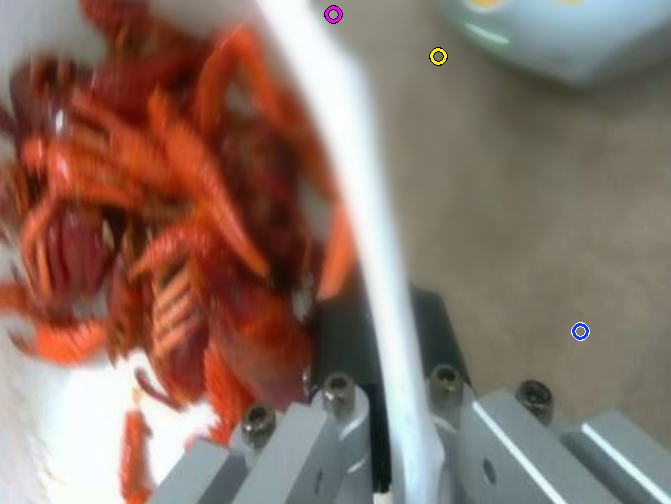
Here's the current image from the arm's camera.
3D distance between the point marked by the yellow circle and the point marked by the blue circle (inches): 18.7
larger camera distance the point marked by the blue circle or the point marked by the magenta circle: point marked by the magenta circle
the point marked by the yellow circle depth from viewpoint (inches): 33.3
